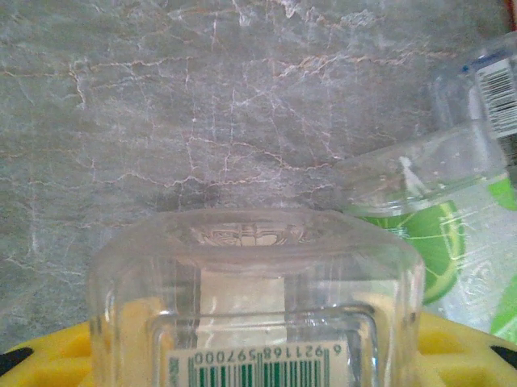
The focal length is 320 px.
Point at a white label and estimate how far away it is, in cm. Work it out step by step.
Pixel: (494, 78)
Endpoints: (490, 64), (511, 134)
Size in pixels = sqrt((511 - 490)^2 + (134 - 64)^2) = 73 px
Physical size: about 3.1 cm
Depth = focal length * physical size / size in pixels = 320 * 3.1 / 73 = 13.6 cm
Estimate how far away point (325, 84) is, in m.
0.165
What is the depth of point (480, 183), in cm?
11.3
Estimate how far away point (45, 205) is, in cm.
13.7
